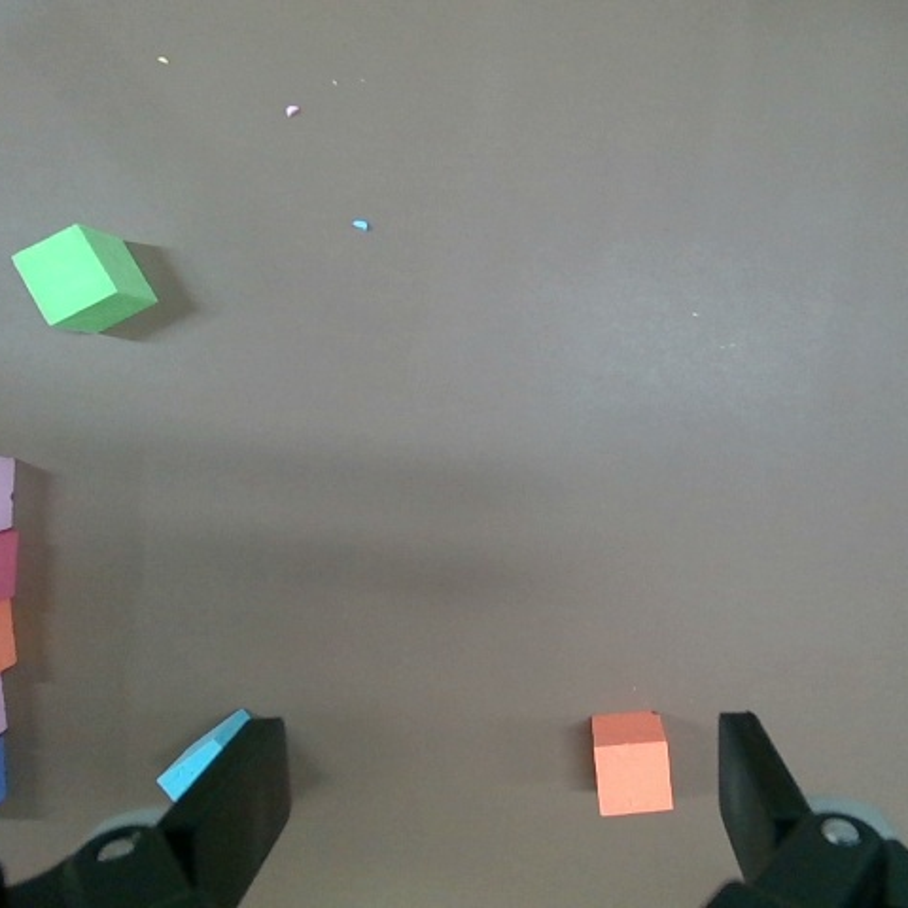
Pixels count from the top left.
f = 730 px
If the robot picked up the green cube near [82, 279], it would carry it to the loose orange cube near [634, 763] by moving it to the right in the frame.
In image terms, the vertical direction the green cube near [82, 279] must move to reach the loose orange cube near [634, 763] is down.
